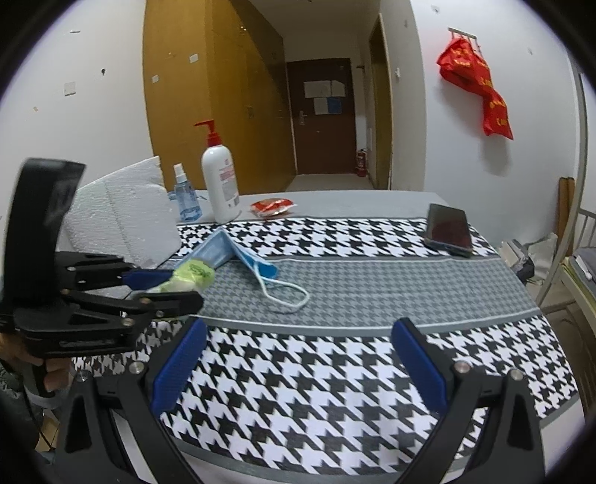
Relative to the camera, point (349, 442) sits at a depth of 10.6 centimeters.
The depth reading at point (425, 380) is 6.8 centimeters.
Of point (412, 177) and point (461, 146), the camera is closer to point (461, 146).
